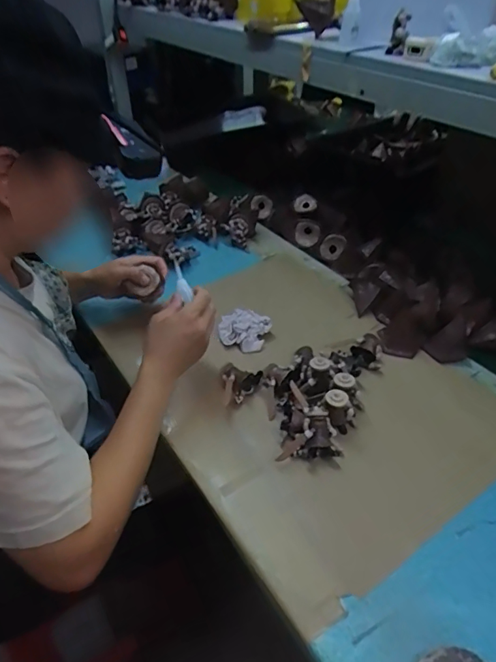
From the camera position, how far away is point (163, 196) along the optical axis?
1.03 metres

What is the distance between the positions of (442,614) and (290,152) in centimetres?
111.6

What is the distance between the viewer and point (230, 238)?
0.94 m

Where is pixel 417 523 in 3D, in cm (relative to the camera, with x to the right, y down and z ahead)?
(18.5, 21.1, 50.7)

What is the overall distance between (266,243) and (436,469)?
1.809 ft

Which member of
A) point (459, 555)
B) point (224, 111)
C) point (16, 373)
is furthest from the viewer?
point (224, 111)

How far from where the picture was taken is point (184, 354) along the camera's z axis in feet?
1.92

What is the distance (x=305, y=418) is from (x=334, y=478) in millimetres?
77

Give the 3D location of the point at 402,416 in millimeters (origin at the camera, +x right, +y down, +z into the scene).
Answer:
(209, 116, 628)

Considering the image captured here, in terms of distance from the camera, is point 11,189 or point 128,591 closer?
point 11,189

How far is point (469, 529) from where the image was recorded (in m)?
0.50

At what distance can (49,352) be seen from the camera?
52.7 cm

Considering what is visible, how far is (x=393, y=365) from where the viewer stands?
68.8cm

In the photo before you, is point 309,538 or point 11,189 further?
point 309,538

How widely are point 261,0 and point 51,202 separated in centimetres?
66.2

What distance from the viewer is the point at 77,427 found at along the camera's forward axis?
0.58 metres

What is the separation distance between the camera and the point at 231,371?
649mm

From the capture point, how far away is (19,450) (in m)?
0.42

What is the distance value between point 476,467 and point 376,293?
1.024 feet

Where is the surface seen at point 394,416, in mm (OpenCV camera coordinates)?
(199, 115, 628)

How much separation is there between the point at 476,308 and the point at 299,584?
50.1cm

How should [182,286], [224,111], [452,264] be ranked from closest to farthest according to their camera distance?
[182,286] < [452,264] < [224,111]

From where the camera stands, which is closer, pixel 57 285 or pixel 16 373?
pixel 16 373
